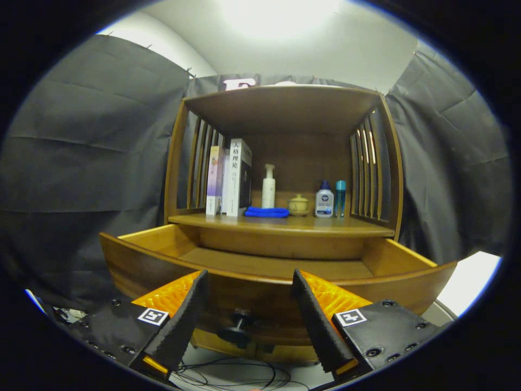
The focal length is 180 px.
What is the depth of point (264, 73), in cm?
123.6
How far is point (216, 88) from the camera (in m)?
1.197
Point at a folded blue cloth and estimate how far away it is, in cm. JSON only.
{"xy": [266, 212], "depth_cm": 53.8}
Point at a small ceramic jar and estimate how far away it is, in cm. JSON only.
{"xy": [298, 205], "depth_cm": 58.0}
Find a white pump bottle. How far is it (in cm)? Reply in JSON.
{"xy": [268, 187], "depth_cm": 59.2}
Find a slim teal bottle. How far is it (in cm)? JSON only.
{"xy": [340, 199], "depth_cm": 55.6}
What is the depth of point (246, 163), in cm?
58.6
